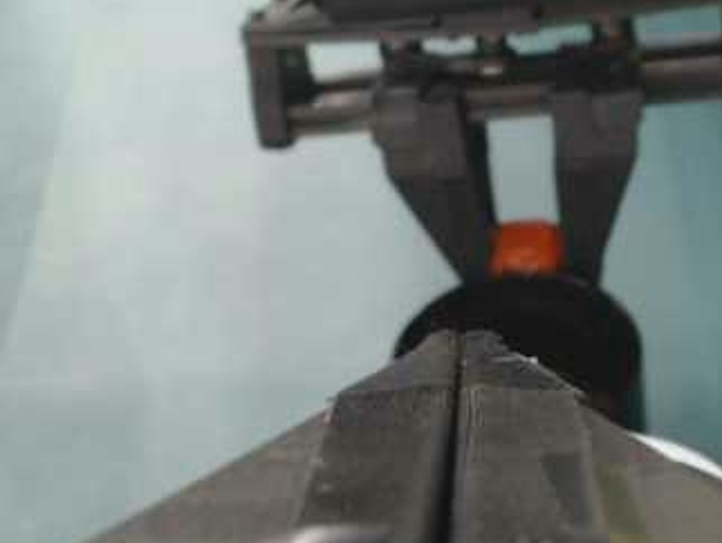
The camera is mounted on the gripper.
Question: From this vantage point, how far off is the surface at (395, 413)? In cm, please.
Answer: 9.8 cm.

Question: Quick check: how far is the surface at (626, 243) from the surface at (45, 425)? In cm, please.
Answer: 21.7 cm.

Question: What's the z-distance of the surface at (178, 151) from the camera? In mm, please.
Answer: 609 mm.

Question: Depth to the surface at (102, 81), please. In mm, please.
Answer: 662 mm.

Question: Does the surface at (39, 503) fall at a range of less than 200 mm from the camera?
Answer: Nope.

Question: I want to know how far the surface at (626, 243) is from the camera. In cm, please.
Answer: 51.9 cm.

